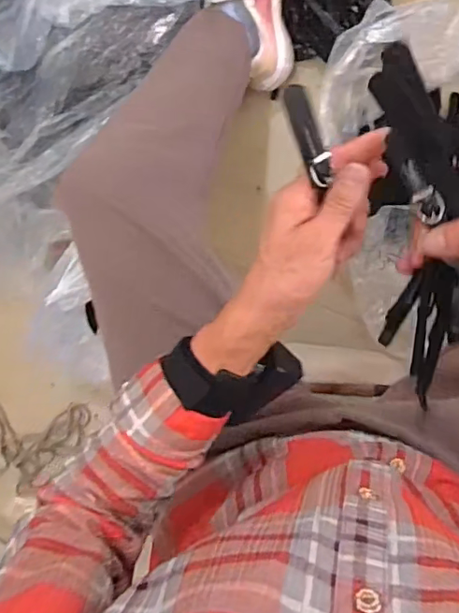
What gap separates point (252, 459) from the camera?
45.9cm

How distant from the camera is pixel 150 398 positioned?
35.6 cm

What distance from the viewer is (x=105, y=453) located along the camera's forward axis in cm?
35.7

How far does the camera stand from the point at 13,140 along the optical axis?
72.6 centimetres

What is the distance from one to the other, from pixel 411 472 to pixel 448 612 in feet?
0.56

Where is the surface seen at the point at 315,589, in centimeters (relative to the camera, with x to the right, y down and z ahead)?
(4.0, 13.0, 25.4)

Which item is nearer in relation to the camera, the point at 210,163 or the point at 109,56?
the point at 210,163

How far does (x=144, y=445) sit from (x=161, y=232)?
0.768 ft

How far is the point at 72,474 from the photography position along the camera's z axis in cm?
36.9

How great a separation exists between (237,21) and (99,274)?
39.8 cm

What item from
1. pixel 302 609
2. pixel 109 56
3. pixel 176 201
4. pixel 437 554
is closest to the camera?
pixel 302 609

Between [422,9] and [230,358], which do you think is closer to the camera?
[230,358]

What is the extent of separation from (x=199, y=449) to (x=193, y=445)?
0.01 m

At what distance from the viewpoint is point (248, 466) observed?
0.46 m

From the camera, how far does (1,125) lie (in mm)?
718

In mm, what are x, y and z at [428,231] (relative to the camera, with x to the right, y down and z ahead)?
(126, -47, 324)

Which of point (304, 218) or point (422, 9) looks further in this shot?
point (422, 9)

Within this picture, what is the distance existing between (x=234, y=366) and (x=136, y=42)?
1.610 ft

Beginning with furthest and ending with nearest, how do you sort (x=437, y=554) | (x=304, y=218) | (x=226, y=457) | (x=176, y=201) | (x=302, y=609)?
(x=176, y=201) → (x=226, y=457) → (x=304, y=218) → (x=437, y=554) → (x=302, y=609)

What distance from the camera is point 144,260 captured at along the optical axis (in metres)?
0.52

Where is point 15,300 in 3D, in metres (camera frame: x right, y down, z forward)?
(-0.328, -0.011, 0.838)

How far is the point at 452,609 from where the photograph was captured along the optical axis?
0.795 feet

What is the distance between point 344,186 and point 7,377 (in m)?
0.79
